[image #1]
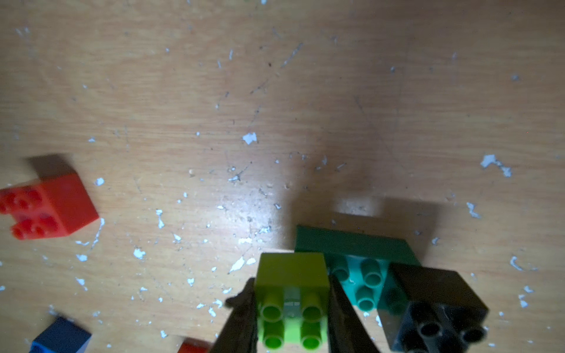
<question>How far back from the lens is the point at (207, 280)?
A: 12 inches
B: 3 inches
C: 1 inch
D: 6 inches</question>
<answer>D</answer>
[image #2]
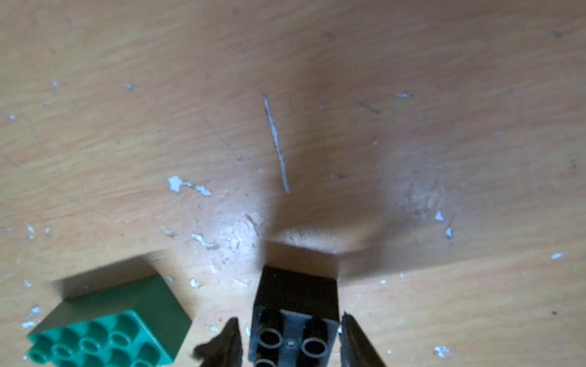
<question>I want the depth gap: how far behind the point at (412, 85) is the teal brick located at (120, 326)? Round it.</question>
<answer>1 inch</answer>
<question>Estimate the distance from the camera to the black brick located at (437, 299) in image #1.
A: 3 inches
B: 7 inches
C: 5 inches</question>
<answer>A</answer>
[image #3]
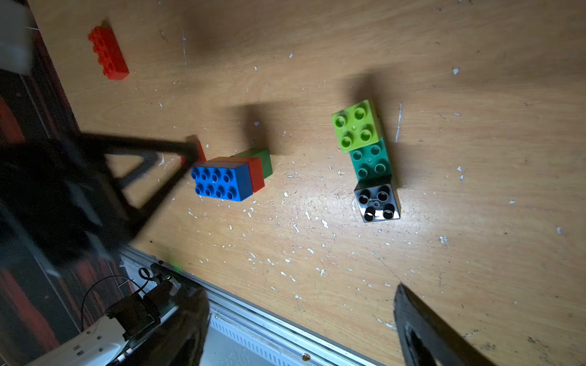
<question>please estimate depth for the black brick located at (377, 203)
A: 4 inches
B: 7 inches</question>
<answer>B</answer>
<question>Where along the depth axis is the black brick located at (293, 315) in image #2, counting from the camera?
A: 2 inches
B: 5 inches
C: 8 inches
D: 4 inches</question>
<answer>D</answer>
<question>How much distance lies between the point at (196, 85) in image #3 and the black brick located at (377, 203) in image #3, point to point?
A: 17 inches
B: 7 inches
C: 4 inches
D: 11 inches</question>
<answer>D</answer>
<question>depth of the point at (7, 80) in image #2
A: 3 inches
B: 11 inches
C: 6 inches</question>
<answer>A</answer>
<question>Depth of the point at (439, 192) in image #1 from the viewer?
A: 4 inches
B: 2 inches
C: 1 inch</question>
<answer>A</answer>
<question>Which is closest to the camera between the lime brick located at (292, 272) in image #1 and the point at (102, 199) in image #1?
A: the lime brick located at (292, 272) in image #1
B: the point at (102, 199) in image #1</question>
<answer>A</answer>
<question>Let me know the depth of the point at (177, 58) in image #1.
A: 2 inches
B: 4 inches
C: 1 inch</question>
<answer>B</answer>
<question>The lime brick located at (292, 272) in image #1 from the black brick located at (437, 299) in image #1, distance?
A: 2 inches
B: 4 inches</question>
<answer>A</answer>
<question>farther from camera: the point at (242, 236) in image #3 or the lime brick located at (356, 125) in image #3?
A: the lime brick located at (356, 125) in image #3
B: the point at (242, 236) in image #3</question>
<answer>B</answer>
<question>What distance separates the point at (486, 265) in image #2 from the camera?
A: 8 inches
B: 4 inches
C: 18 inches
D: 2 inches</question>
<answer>B</answer>
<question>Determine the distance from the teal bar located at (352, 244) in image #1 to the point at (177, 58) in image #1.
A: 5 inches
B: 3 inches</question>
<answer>A</answer>
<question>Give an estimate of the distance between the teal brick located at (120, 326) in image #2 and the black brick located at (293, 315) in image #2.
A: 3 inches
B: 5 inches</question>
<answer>A</answer>
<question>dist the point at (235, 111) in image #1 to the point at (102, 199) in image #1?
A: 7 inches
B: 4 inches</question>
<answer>B</answer>
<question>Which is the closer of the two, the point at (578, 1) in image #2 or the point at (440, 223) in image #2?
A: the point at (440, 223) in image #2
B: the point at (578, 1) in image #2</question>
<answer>B</answer>
